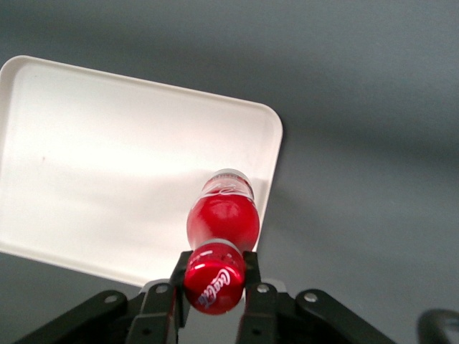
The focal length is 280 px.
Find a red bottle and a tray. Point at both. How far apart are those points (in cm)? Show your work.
Red bottle: at (224, 221), depth: about 16.4 cm
Tray: at (109, 157), depth: about 36.8 cm
Difference in the image plane: about 16.7 cm
Depth difference = 36.8 - 16.4 = 20.4 cm
Distance = sqrt(difference in the image plane^2 + depth difference^2) = sqrt(16.7^2 + 20.4^2) = 26.4 cm
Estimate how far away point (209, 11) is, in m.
0.350
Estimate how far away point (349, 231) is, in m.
0.356
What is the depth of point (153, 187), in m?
0.367
